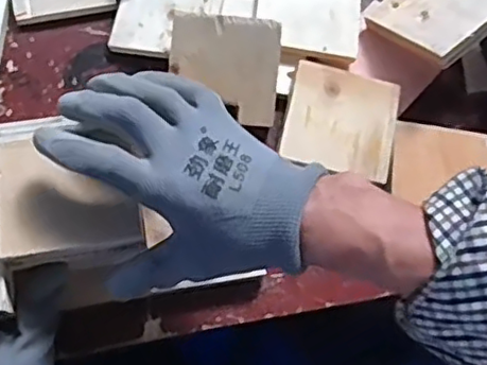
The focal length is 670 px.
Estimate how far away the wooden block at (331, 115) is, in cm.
55.4
